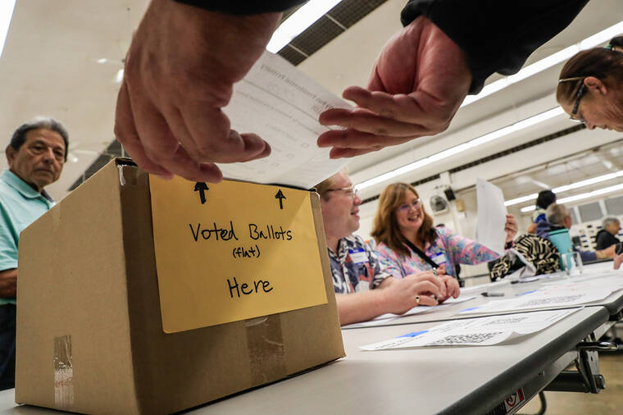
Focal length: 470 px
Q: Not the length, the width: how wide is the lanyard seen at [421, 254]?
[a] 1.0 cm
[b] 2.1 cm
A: b
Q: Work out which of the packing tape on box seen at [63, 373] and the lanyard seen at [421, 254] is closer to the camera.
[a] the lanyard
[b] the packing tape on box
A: b
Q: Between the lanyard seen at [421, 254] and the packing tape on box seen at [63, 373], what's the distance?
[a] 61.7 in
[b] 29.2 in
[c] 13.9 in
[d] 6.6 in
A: a
